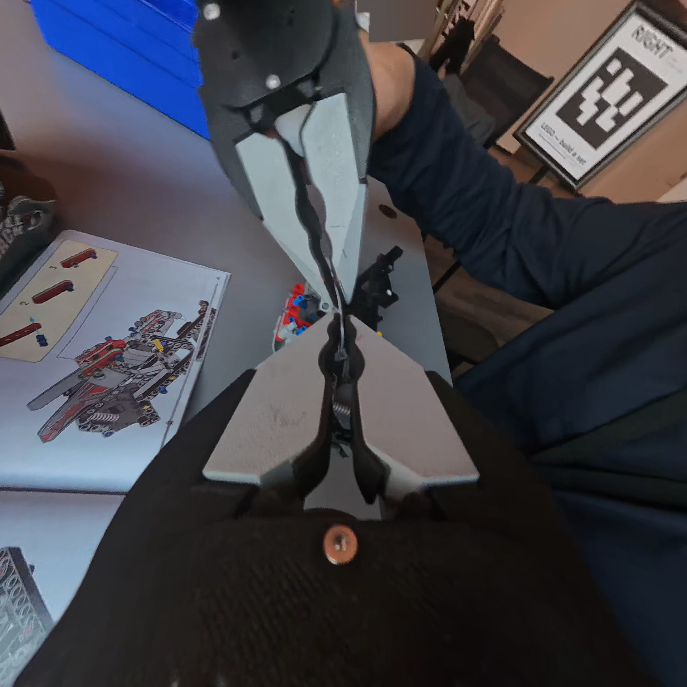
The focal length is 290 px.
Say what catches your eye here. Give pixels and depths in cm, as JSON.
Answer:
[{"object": "open instruction booklet", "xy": [111, 353], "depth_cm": 19.7}, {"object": "framed marker sign", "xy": [609, 93], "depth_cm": 70.4}, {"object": "grey table", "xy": [149, 178], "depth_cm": 30.8}, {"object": "blue bin", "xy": [122, 48], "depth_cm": 33.7}]

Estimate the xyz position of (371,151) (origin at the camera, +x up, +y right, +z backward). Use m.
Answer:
(0.175, 0.026, -0.262)

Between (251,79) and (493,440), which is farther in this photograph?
(251,79)

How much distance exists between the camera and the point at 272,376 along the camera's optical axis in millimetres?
93

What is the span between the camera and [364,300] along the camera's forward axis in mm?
220

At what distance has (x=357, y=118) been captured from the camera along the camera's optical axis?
0.458 ft

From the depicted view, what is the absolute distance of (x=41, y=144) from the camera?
0.28m

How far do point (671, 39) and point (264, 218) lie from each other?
107.1 cm

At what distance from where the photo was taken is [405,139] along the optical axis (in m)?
0.25

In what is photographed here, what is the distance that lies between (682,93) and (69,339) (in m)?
1.17

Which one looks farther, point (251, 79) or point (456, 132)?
point (456, 132)

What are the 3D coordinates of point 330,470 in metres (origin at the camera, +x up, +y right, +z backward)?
(-0.095, -0.009, -0.215)

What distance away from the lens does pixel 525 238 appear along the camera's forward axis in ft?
1.12

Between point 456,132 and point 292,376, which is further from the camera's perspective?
point 456,132

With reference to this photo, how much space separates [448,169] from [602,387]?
0.25m

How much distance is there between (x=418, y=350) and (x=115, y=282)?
0.29m

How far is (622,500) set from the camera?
228 mm

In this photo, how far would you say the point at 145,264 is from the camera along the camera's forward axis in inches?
9.77
